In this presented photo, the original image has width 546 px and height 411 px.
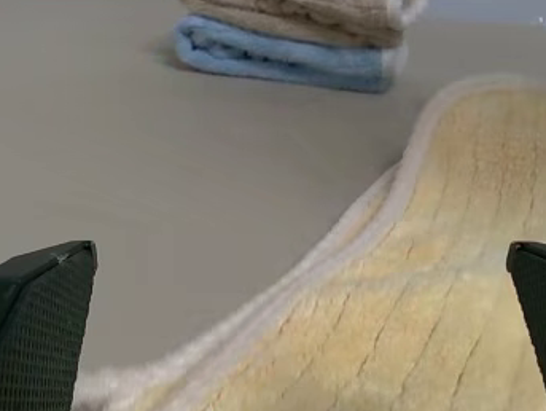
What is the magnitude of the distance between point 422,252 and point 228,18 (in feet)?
0.783

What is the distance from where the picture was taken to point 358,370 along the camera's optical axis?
0.529 ft

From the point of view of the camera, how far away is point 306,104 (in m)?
0.385

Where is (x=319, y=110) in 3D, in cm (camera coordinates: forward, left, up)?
(37.8, -2.7, 5.6)

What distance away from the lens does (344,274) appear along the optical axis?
207mm

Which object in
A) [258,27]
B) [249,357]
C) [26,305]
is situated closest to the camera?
[26,305]

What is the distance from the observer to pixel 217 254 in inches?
9.06

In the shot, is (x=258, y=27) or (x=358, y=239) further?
(x=258, y=27)

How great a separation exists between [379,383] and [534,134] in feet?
0.583

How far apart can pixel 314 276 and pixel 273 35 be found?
23.8 cm

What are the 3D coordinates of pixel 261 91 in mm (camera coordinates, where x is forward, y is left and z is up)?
(400, 7, 72)

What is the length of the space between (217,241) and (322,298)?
6.3 cm

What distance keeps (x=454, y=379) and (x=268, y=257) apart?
0.290 ft

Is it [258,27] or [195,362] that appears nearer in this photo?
[195,362]

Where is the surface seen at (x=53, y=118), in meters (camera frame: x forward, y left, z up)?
(0.335, 0.119, 0.047)

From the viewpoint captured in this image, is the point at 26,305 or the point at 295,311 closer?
the point at 26,305

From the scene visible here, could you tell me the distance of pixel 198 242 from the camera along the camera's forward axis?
236 millimetres

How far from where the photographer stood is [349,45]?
40.0 cm

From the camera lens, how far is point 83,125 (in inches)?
12.98

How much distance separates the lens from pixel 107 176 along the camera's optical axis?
278 mm

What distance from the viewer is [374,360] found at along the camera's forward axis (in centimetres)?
16.5

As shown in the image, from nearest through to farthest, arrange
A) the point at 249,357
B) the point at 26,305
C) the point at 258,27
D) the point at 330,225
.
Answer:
the point at 26,305 < the point at 249,357 < the point at 330,225 < the point at 258,27
